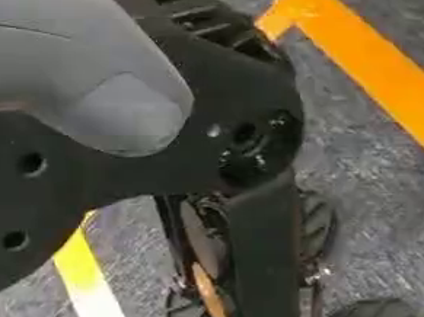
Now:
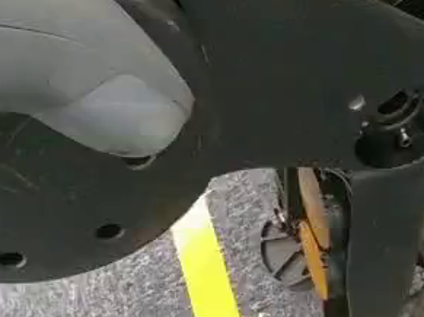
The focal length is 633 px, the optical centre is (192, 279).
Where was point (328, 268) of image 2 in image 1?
[223, 299]
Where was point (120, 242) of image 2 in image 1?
[25, 253]
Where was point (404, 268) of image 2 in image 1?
[289, 288]
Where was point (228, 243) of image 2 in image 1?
out of view
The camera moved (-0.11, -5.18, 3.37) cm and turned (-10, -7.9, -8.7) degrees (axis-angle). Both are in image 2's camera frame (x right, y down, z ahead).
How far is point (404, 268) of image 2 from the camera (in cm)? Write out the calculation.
Same point in image 1: (289, 288)
Lens distortion: small
Without the rotation = (289, 288) rotated by (10, 7.9, 8.7) degrees = (388, 198)
Parallax in y = 198 − 268 = -70 px
Pixels from centre = 198 − 279 = -81 px
Depth = (focal length × move down − pixels from centre × move ahead) ÷ parallax = (633 × (-5.18) − (-81) × 3.37) ÷ (-70) = (-3278.94 − (-272.97)) ÷ (-70) = -3005.97 ÷ (-70) = 42.9 cm
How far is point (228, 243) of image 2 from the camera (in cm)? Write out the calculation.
Same point in image 1: out of view, so can't triangulate
Depth ≈ 87.9 cm
